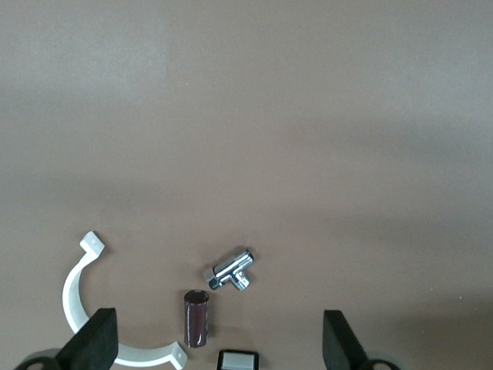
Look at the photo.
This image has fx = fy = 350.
Input: Which is closer to the gripper's jaws: the black switch seen at 239,367, or the chrome fitting seen at 232,271?
Output: the chrome fitting
Input: gripper pushed 6.1 inches where it points... still short of the white clip seen at 77,311? Answer yes or no.
Output: yes
Input: Which side would I find the brown cylinder seen at 196,318 on relative to my fingers, left or right?
Output: left
Input: How far apart sideways are the gripper tips and the white clip seen at 77,311, and in what direction?
Output: 7.5 inches to the left
